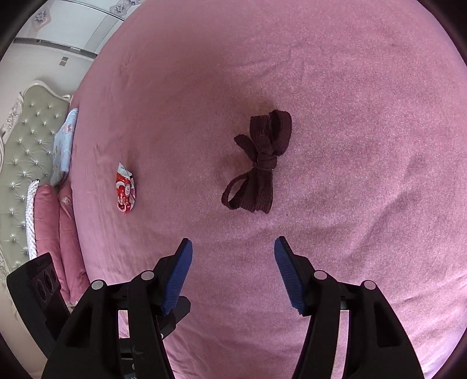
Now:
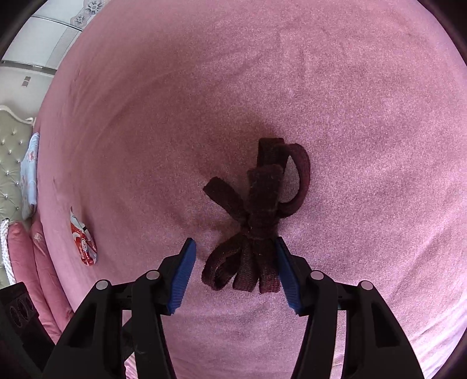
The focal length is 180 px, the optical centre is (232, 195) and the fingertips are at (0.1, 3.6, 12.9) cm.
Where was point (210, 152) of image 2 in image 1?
[240, 121]
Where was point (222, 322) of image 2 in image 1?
[231, 247]
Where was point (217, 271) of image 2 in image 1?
[233, 197]
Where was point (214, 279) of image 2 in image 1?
[230, 202]
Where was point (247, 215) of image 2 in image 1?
[256, 153]
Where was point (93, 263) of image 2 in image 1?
[129, 208]
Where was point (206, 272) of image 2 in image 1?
[225, 196]
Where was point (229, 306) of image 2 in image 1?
[239, 230]
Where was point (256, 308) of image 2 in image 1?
[259, 232]
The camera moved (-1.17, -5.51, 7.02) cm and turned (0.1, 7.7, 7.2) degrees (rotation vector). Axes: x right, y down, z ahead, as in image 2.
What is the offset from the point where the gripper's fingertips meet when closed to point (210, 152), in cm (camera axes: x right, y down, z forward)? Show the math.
In image 1: (240, 121)
Lens distortion: too large to triangulate
Depth by eye ≈ 13.0 cm
Right of the camera = (x - centre x) × depth / focal length = (210 - 232) × 13.0 / 180 = -1.6 cm
Down from the camera = (y - centre y) × depth / focal length = (152 - 195) × 13.0 / 180 = -3.1 cm
Offset = (right, down, depth) - fingertips = (-1.6, -3.1, 13.0) - (0.1, 3.6, 12.9) = (-1.7, -6.7, 0.1) cm
Between the fingers? no
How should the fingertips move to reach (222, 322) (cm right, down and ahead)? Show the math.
In image 1: (231, 247)
Lens distortion: too large to triangulate
Depth by eye ≈ 13.7 cm
Right of the camera ≈ -1.0 cm
Down from the camera ≈ 11.8 cm
Offset = (right, down, depth) - fingertips = (-1.0, 11.8, 13.7) - (0.1, 3.6, 12.9) = (-1.1, 8.2, 0.8) cm
Between the fingers? no
